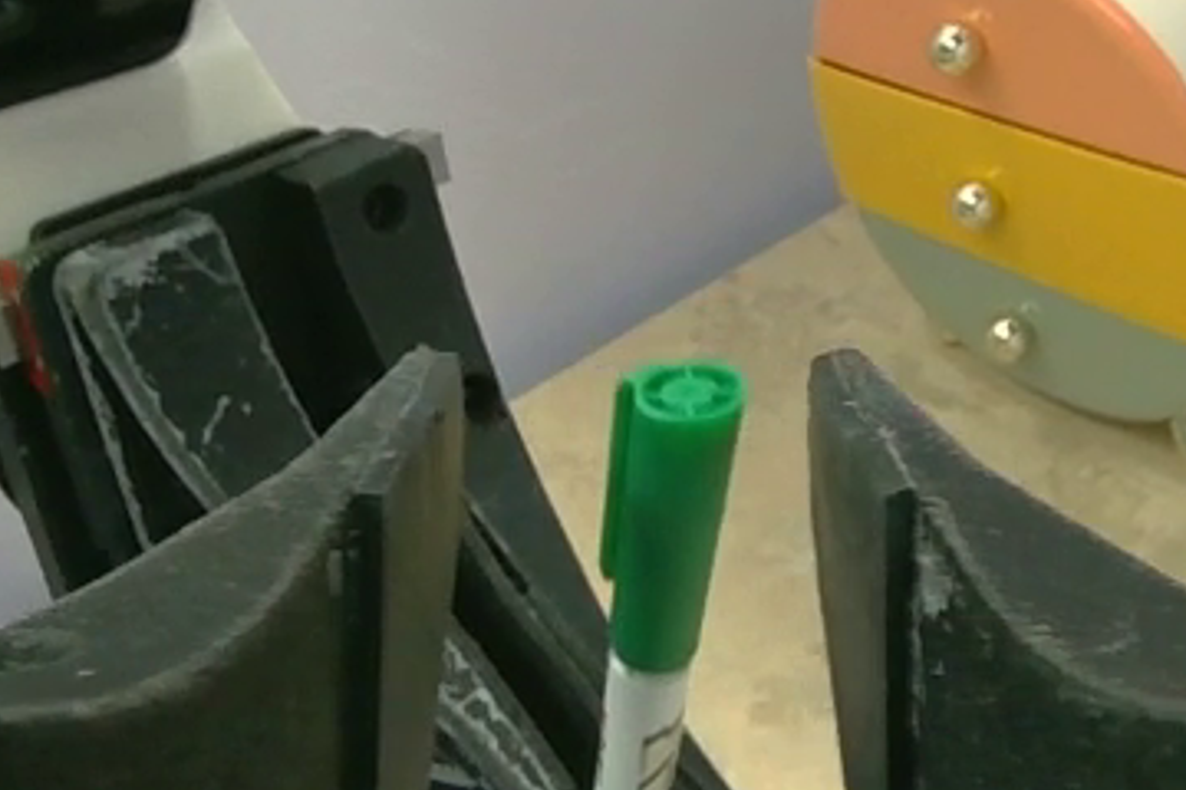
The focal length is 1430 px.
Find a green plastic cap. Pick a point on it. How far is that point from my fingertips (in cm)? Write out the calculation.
Where the fingertips would meet: at (634, 378), depth ≈ 15.0 cm
Green plastic cap: at (686, 396), depth ≈ 14.8 cm
Forward = object depth − fingertip depth = 14.8 − 15.0 = -0.2 cm
Right of the fingertips ≈ 0.5 cm
Down from the fingertips ≈ 0.2 cm
Total distance = √(forward² + right² + down²) = √((-0.2)² + 0.5² + 0.2²) = 0.6 cm
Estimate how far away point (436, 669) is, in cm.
11.7
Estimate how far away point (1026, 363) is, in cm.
66.0
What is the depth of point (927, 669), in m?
0.08
